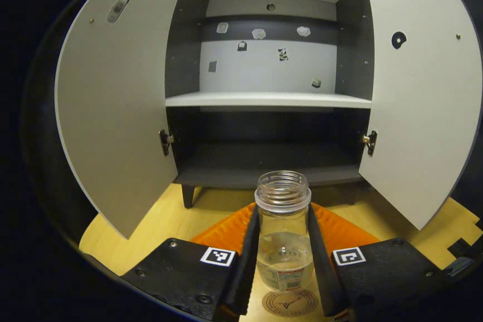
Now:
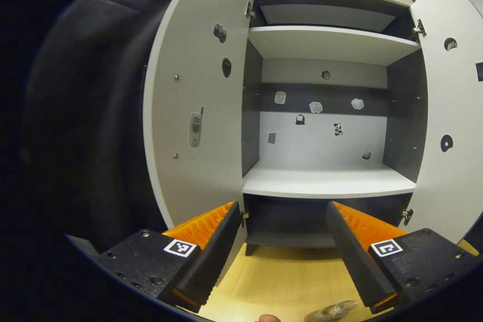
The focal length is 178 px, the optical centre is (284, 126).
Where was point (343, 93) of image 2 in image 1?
[288, 22]
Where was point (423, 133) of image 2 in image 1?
[371, 44]
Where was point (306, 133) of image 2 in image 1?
[248, 60]
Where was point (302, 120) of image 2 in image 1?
[244, 47]
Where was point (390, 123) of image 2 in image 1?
[340, 51]
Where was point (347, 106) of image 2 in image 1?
[292, 33]
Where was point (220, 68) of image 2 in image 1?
out of view
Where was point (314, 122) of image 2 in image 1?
[257, 48]
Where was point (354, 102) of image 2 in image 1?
[300, 30]
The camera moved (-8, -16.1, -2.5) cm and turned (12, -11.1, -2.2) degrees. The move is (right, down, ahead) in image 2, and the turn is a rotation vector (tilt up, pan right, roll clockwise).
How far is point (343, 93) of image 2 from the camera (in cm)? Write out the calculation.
In image 1: (288, 22)
Lens distortion: too large to triangulate
Estimated depth ≈ 62.1 cm
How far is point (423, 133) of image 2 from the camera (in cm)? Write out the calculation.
In image 1: (371, 44)
Lens distortion: too large to triangulate
Estimated depth ≈ 36.8 cm
